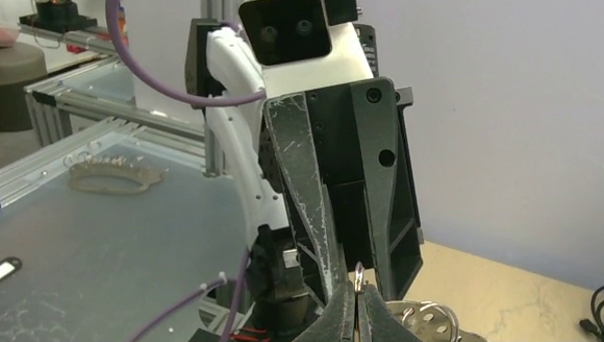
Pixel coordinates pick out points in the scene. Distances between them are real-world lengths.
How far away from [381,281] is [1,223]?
68.9cm

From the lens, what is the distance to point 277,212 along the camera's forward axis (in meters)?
0.498

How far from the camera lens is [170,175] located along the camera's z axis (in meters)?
0.833

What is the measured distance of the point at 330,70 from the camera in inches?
9.50

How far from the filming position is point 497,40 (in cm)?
58.7

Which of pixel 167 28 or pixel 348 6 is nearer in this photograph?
pixel 348 6

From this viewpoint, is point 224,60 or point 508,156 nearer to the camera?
point 224,60

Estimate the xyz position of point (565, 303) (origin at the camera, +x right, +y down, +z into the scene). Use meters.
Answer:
(0.395, 0.199, 0.621)

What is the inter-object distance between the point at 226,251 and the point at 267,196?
0.664ft

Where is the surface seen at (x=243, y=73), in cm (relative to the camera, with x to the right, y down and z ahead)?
(-5.8, -9.8, 47.6)

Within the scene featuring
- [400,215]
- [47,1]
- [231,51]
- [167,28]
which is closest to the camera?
[400,215]

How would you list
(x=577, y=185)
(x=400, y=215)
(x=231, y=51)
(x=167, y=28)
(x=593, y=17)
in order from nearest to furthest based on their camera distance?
1. (x=400, y=215)
2. (x=231, y=51)
3. (x=593, y=17)
4. (x=577, y=185)
5. (x=167, y=28)

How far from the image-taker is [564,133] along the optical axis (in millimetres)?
600

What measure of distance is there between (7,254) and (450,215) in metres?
0.634

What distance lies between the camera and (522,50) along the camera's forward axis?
57.9 cm

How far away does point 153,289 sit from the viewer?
0.602 metres

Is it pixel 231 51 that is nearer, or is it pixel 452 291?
pixel 231 51

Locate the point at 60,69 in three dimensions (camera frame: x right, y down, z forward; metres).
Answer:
(-1.288, -0.544, 2.655)

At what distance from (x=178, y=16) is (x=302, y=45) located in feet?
2.274

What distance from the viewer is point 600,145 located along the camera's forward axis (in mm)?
587

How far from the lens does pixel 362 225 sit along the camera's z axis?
237 mm

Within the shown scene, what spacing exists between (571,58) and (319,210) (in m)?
0.525

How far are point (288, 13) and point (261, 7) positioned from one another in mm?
13
